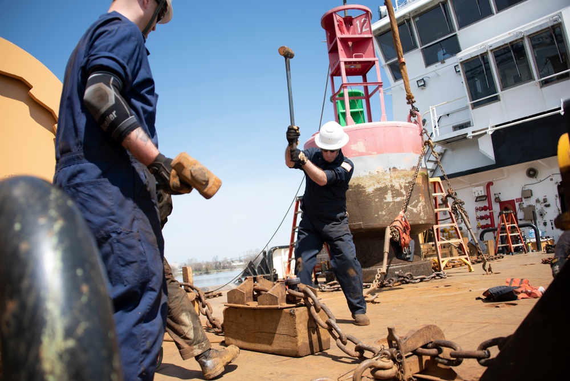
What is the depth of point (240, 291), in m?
3.258
